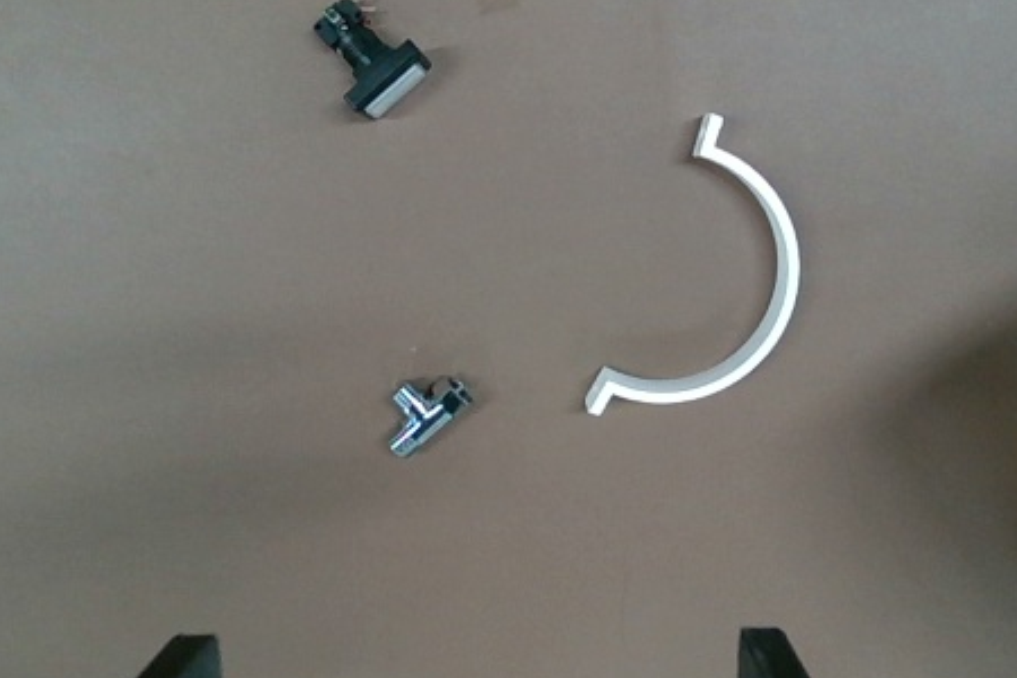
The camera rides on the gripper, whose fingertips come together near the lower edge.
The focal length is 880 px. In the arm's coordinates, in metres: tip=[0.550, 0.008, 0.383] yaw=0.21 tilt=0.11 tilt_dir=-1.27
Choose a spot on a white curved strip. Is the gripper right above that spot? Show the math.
White curved strip: at (647, 389)
Going straight down, the gripper lands at: (517, 295)
Offset right in the image ~ 0.079 m
Offset up in the image ~ -0.058 m
Image right, in the arm's axes = (cos(yaw), sin(yaw)) = (cos(0.21), sin(0.21)) = (0.978, 0.208)
Image up, in the arm's axes = (-sin(yaw), cos(yaw)) = (-0.208, 0.978)
Move = offset right * image right + offset up * image up = 0.079 * (0.978, 0.208) + (-0.058) * (-0.208, 0.978) = (0.089, -0.040) m
Goal = tip + move = (0.550, 0.008) + (0.089, -0.040) = (0.639, -0.032) m
Distance to move = sqrt(0.089**2 + (-0.040)**2) = 0.098 m
Lined up (within 0.02 m)? 0.098 >= 0.02, so no
